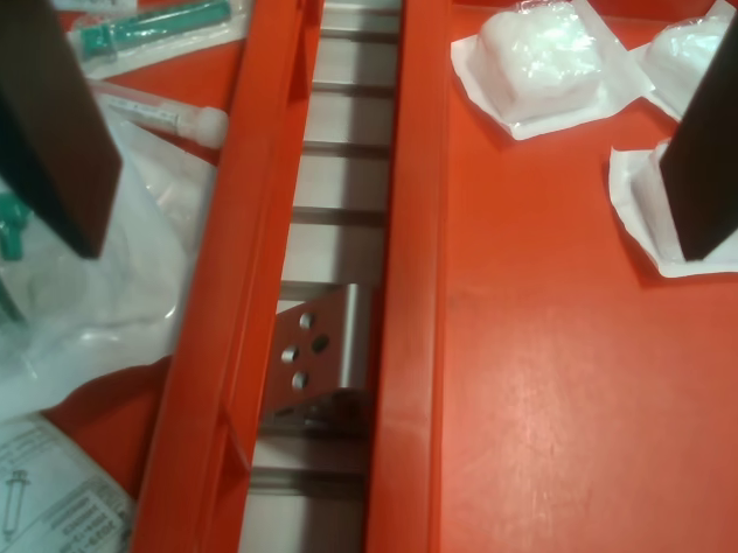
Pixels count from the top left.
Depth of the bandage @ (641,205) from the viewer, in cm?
31.7 centimetres
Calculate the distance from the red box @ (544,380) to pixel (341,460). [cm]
8.5 centimetres
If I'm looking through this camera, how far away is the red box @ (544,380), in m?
0.280 metres
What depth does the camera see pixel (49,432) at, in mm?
246 millimetres
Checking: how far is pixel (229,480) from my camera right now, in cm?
24.2 centimetres
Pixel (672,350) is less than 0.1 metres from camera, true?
no
